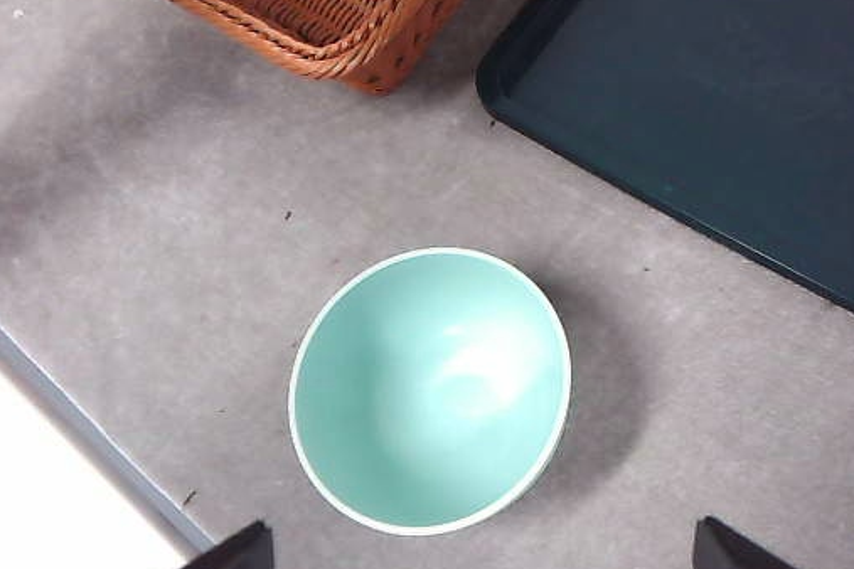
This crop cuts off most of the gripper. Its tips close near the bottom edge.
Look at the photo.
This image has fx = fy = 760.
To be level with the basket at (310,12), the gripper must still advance 392mm.
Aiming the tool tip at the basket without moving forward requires 102mm left and 102mm up.
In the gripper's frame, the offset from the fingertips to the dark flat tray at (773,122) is 135mm right, 48mm up and 268mm forward.
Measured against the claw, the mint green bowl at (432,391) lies left.
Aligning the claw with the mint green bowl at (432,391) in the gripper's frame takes 25mm left and 70mm down.
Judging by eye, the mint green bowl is 359mm from the camera.
